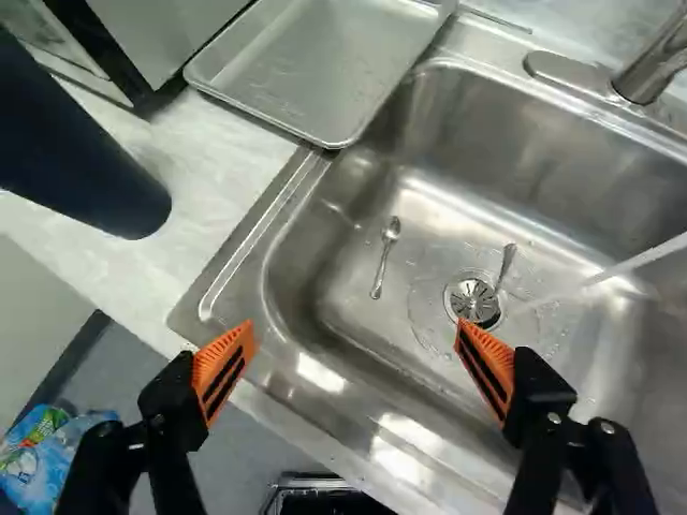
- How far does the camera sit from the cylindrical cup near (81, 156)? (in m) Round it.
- 0.18 m.
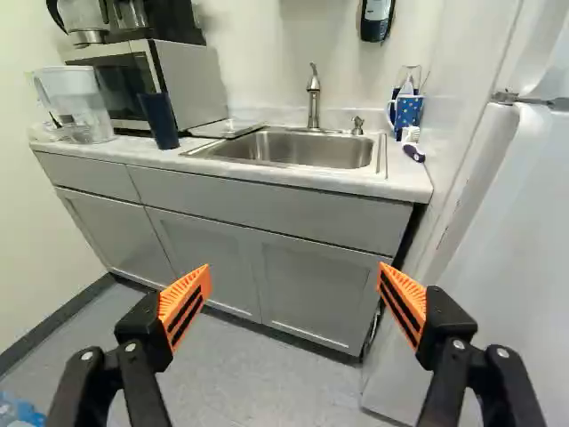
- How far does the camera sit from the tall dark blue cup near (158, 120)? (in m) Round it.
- 0.67 m.
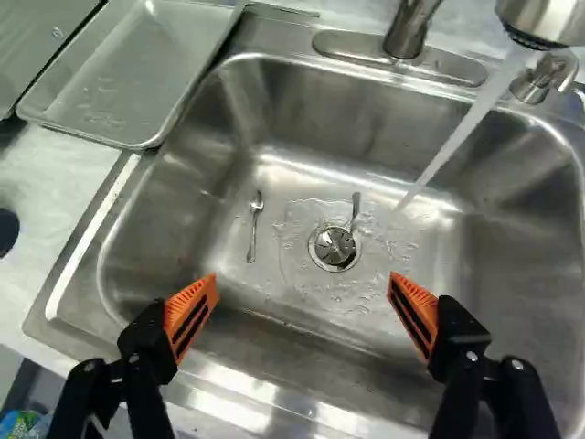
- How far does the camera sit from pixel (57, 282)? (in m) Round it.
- 0.24 m.
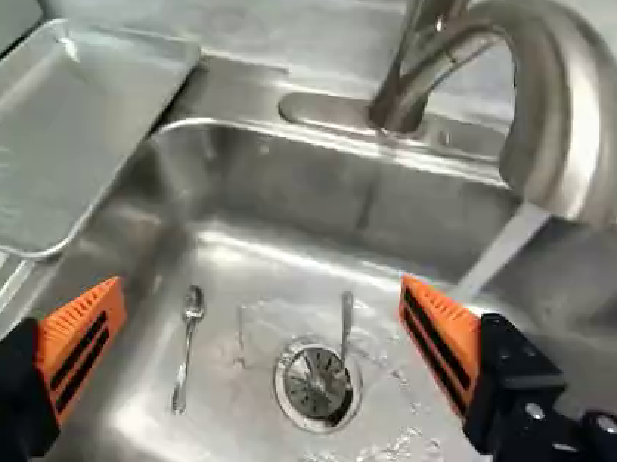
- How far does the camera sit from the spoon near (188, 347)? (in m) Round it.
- 0.47 m.
